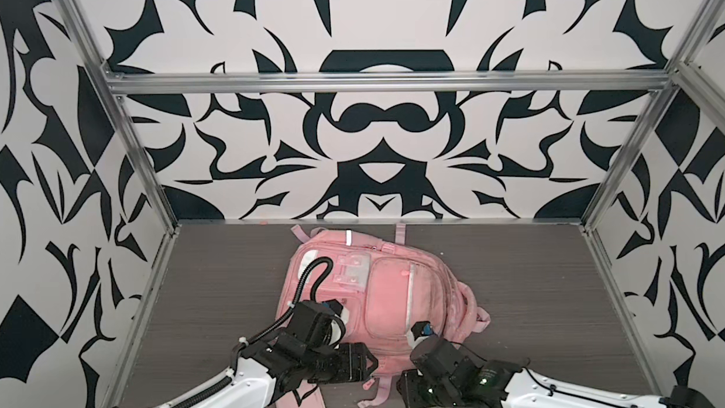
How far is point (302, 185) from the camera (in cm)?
118.6
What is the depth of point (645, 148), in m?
1.060
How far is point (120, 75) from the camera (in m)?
0.939
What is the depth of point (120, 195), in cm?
104.7
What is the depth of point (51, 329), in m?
0.822
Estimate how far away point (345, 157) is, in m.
1.130
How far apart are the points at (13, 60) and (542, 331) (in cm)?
114.3
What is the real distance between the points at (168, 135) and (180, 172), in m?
0.112
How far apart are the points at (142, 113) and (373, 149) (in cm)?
54.8
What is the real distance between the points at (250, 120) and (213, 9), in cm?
24.8
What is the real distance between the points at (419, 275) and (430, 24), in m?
0.526
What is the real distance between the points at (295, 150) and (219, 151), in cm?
18.9
